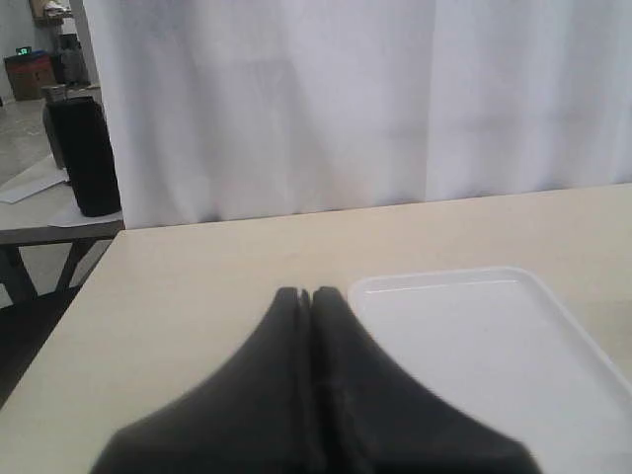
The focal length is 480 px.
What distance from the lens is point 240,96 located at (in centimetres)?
65.4

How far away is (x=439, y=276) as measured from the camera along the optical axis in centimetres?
54.0

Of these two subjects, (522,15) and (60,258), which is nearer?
(522,15)

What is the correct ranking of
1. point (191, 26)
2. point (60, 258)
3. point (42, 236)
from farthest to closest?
1. point (60, 258)
2. point (42, 236)
3. point (191, 26)

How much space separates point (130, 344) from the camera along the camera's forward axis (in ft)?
1.61

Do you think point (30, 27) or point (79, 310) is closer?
point (79, 310)

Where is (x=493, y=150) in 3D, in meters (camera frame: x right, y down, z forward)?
(0.262, -0.094, 0.713)

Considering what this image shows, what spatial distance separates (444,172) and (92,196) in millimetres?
569

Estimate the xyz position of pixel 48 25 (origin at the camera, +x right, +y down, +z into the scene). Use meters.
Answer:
(-2.329, -1.670, 4.319)

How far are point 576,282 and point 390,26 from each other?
1.223 feet

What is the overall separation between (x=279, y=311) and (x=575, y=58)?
2.269 feet

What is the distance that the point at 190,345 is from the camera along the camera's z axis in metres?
0.48

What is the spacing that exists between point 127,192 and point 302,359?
695mm

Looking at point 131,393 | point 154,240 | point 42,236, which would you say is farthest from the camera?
point 42,236

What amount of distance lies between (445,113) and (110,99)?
456 mm

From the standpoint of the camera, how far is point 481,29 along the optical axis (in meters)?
0.63

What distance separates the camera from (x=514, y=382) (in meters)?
0.40

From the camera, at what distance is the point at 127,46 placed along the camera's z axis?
2.027ft

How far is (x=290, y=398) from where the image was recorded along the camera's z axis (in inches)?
2.66

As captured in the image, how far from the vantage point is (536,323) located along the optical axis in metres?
0.46

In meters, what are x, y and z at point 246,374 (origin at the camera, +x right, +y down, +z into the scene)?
(-0.010, 0.024, 0.075)

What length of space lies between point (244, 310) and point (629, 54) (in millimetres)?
596

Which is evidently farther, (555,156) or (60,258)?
(60,258)
